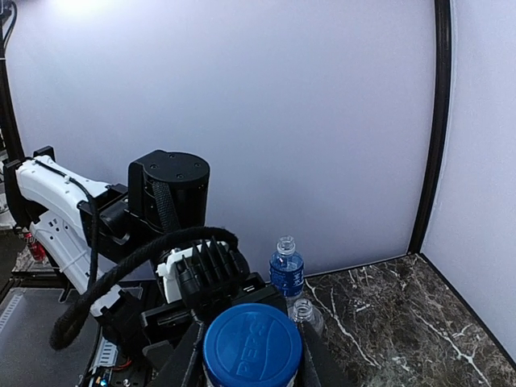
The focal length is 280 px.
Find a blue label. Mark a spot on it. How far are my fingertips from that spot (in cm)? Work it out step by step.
Where the fingertips would meet: at (251, 334), depth ≈ 9.4 cm
Blue label: at (287, 282), depth ≈ 47.1 cm
Ahead = object depth − fingertip depth = 47.1 − 9.4 = 37.7 cm
Right of the fingertips ≈ 6.5 cm
Down from the fingertips ≈ 10.5 cm
Distance = √(ahead² + right² + down²) = √(37.7² + 6.5² + 10.5²) = 39.7 cm
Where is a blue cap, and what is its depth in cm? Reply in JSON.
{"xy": [251, 348], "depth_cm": 7.2}
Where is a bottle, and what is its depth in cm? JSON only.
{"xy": [305, 312], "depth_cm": 36.6}
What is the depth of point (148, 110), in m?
0.497
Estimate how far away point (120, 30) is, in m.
0.422
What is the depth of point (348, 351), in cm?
45.1
